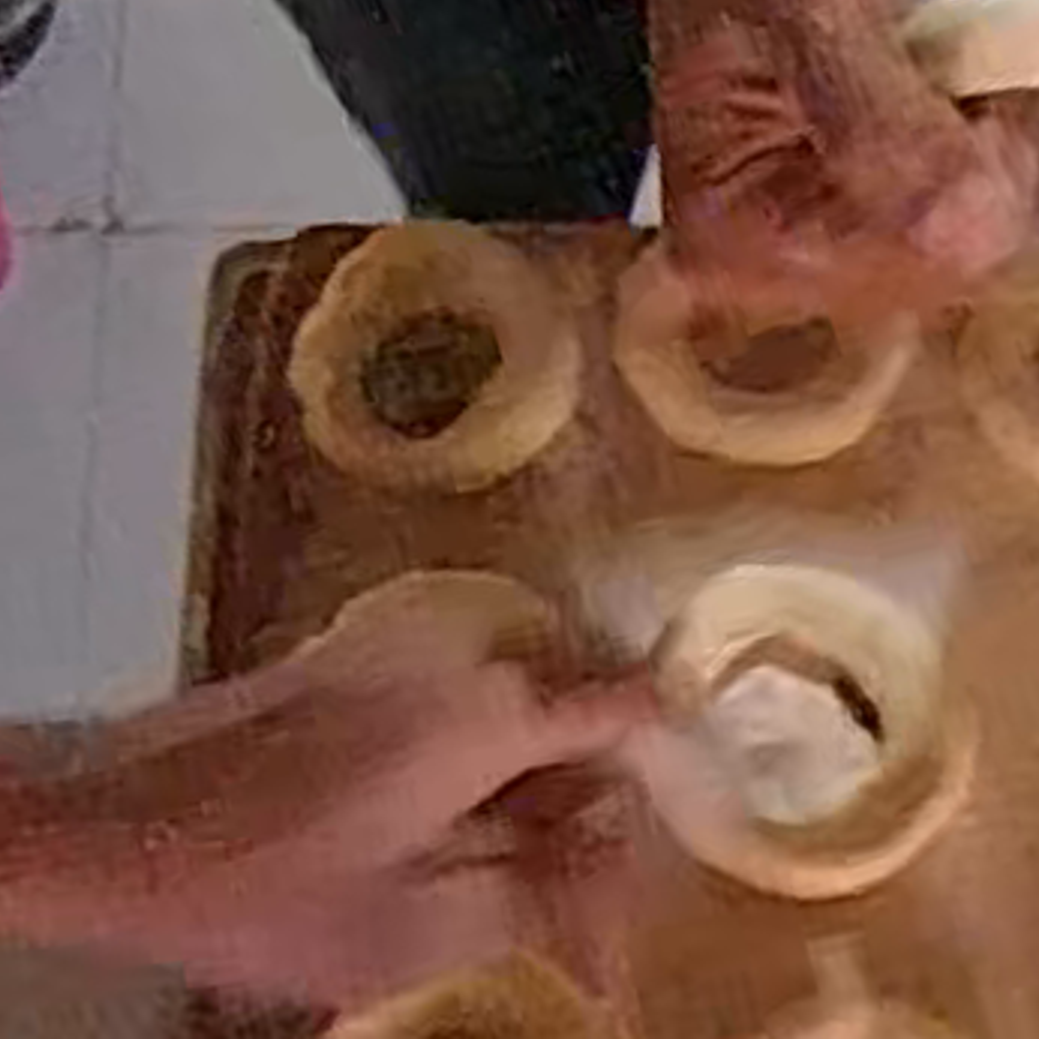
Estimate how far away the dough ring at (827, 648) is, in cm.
54.2
